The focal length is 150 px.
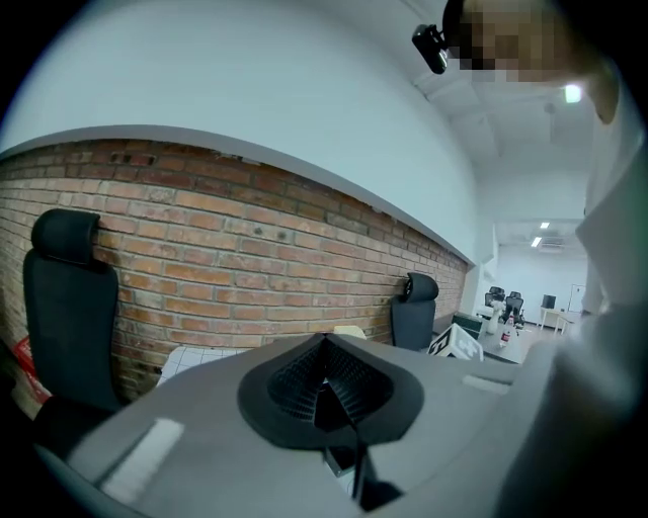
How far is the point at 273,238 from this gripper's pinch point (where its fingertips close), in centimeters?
46.4

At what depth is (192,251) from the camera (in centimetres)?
39.9

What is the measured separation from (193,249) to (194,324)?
0.835 ft

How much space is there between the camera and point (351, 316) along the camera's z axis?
0.711 meters

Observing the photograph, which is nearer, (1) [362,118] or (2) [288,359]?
(2) [288,359]

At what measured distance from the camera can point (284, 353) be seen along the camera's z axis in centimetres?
7.6

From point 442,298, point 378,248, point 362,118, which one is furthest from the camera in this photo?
point 442,298

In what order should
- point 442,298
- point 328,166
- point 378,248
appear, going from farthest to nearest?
1. point 442,298
2. point 378,248
3. point 328,166

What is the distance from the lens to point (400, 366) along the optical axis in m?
0.059

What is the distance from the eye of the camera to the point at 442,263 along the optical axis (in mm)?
1195

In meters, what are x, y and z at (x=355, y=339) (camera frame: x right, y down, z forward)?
(0.023, 0.055, 0.095)

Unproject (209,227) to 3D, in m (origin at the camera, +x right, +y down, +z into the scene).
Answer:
(-0.361, -0.099, 0.418)

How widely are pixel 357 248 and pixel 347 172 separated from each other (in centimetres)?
33.9

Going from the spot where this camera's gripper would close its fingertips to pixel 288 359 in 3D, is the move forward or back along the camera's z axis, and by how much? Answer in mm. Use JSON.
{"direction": "back", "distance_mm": 40}

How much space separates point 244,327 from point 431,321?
1106 mm

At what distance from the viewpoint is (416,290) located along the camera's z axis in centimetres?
75.4

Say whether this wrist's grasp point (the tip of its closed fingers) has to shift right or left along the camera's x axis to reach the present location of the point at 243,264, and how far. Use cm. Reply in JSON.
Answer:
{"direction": "left", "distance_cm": 27.2}

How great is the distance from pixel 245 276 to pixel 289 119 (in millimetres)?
527

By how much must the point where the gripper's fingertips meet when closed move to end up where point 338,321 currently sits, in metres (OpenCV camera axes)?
(0.067, 0.240, 0.566)

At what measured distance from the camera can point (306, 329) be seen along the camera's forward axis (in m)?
0.601

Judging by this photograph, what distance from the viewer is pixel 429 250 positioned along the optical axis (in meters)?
1.044

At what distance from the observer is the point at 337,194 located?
0.625 m

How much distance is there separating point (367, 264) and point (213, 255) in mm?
645

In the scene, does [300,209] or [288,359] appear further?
[300,209]

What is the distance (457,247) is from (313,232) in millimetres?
1245

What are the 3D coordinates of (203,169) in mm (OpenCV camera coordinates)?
(-393, -293, 385)

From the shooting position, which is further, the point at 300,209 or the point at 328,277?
the point at 328,277
